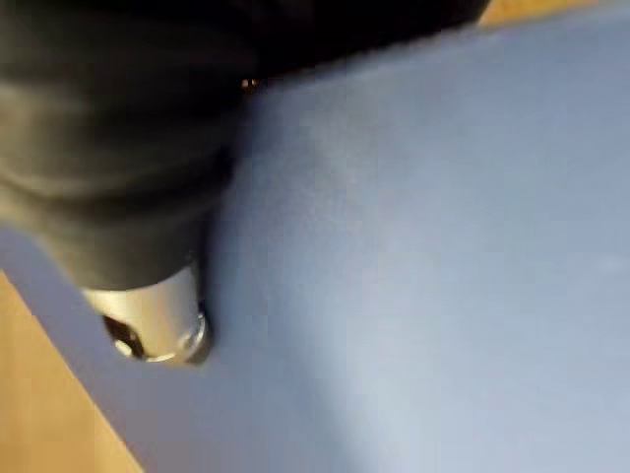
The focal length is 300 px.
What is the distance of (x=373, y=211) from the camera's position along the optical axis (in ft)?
0.208

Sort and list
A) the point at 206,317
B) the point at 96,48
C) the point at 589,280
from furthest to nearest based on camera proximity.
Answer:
the point at 206,317
the point at 589,280
the point at 96,48

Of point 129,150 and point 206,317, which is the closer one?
point 129,150

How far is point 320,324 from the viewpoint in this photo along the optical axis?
0.271ft

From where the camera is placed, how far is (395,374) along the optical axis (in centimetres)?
7.8

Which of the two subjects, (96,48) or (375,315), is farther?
(375,315)

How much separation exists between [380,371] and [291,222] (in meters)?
0.046

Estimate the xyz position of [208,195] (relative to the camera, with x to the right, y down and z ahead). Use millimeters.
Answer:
(-23, -12, 70)

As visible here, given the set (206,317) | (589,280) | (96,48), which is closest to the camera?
(96,48)

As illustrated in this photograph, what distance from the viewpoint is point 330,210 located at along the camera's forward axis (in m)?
0.068

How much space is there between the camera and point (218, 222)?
0.282 feet

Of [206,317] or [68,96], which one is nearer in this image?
[68,96]

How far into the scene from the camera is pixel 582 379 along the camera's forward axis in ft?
0.252

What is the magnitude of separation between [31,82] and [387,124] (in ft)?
0.239

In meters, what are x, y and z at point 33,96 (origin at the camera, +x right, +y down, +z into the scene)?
(-0.058, -0.032, 0.062)

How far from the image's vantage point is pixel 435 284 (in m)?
0.063

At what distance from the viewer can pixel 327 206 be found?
68 mm

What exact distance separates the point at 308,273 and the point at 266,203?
0.021 metres

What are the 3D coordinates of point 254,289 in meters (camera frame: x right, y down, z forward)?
(-0.016, 0.012, 0.089)

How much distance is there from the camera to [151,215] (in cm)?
6.3

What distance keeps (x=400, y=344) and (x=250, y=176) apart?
56 mm

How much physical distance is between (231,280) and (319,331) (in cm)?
3.1
